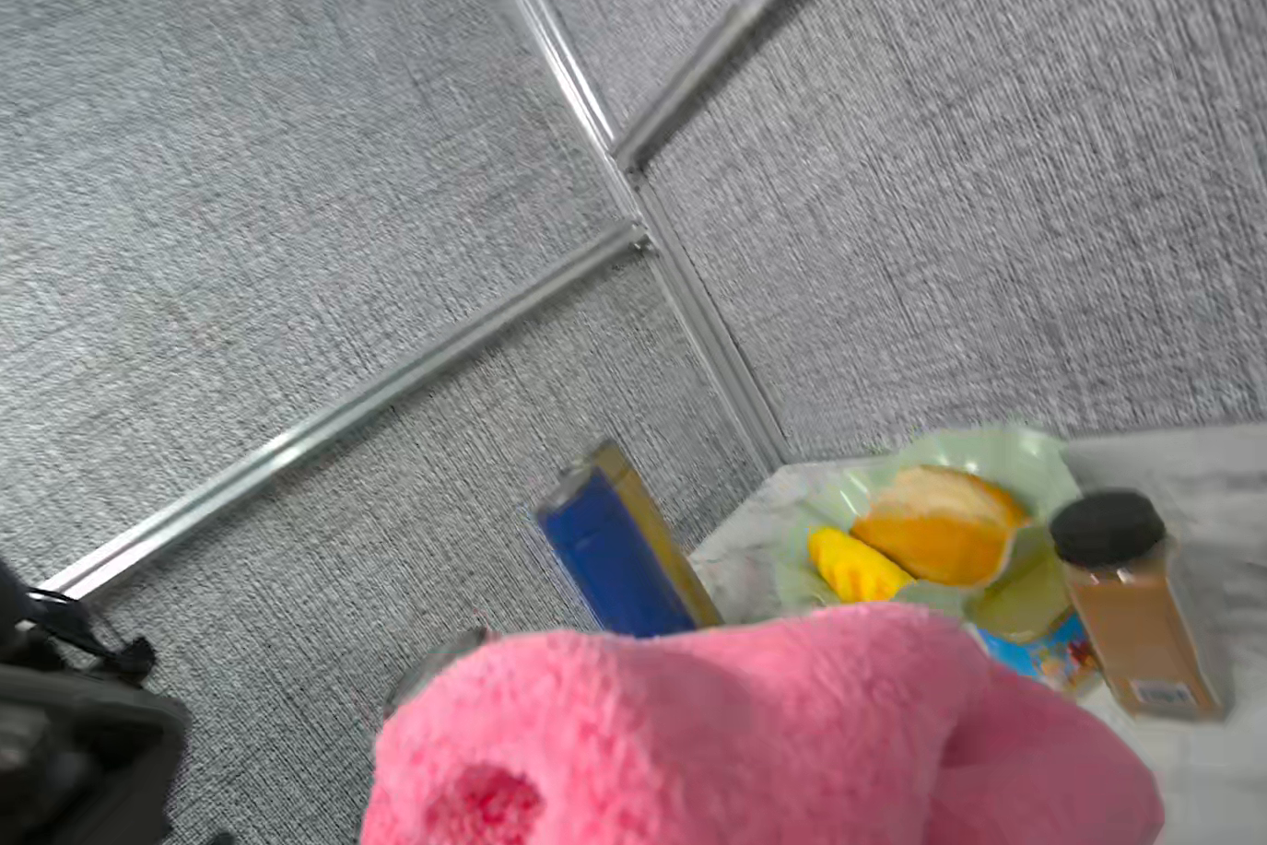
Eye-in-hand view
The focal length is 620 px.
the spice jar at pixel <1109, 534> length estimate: 11.5 cm
